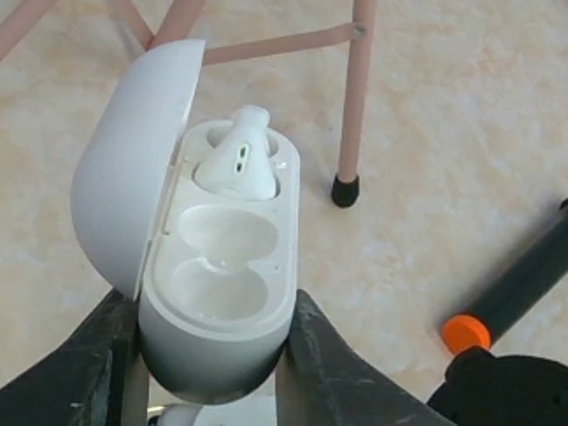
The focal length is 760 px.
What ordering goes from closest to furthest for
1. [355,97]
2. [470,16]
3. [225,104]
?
[355,97], [225,104], [470,16]

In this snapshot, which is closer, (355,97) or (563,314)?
(355,97)

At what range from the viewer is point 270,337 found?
0.369 feet

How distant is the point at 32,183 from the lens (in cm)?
45.8

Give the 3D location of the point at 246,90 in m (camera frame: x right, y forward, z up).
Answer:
(-0.031, 0.592, 0.096)

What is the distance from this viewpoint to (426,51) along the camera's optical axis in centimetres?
74.0

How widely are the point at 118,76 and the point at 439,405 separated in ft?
1.281

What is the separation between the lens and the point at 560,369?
0.661 ft

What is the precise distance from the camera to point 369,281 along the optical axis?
55.4cm

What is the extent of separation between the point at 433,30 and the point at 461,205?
210mm

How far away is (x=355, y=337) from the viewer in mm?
521

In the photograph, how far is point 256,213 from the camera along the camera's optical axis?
0.129 meters

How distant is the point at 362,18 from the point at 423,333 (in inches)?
9.09

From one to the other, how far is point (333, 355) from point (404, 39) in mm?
661

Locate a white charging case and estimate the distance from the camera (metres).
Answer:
(218, 288), 0.116 metres

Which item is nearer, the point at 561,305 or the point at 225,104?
the point at 225,104

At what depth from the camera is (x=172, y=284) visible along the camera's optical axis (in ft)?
0.371

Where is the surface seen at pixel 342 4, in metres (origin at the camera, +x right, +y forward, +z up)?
(0.053, 0.713, 0.194)
